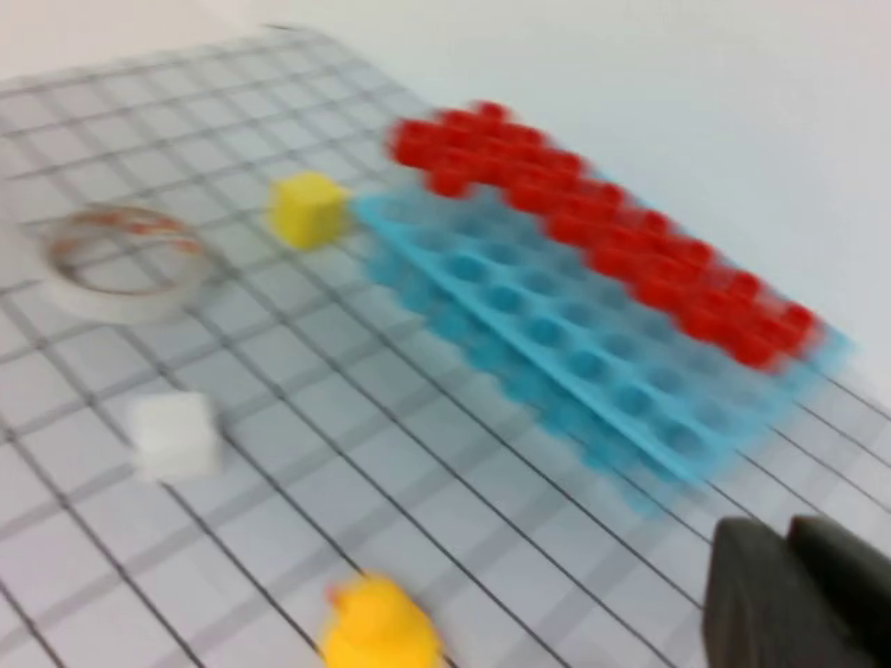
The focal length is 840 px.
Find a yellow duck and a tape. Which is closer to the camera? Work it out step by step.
Yellow duck: at (379, 629), depth ≈ 35.5 cm
Tape: at (100, 305), depth ≈ 47.7 cm
Compare the depths: 35.5 < 47.7
Answer: yellow duck
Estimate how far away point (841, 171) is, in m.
0.54
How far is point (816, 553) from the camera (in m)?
0.10
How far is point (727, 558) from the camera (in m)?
0.10
